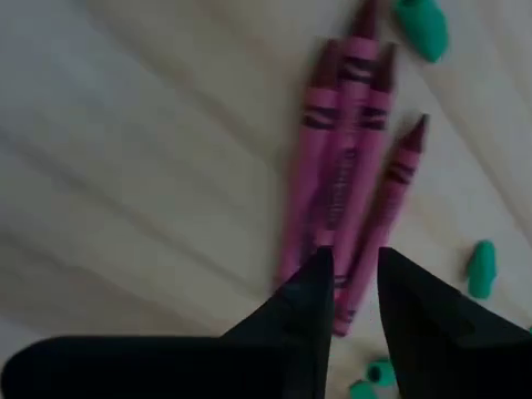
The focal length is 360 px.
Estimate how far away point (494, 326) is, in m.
0.06
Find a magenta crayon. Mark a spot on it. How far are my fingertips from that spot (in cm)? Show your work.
Where the fingertips would meet: pixel (355, 262), depth ~ 10.9 cm
Magenta crayon: pixel (409, 150), depth ~ 12.4 cm
Forward = object depth - fingertip depth = 12.4 - 10.9 = 1.5 cm
Right of the fingertips ~ 2.0 cm
Down from the fingertips ~ -3.6 cm
Distance = sqrt(forward**2 + right**2 + down**2) = sqrt(1.5**2 + 2.0**2 + (-3.6)**2) = 4.4 cm
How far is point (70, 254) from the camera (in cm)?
10.7
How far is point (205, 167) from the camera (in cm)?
11.0
